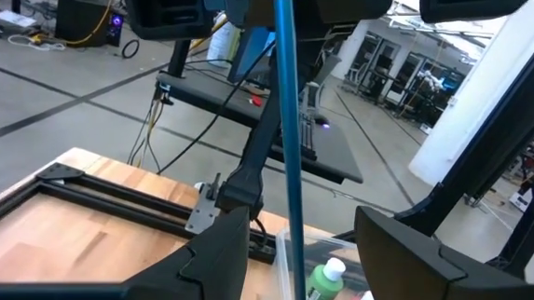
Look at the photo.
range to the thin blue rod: 8 centimetres
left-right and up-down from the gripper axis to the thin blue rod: left by 1 centimetre, then up by 6 centimetres
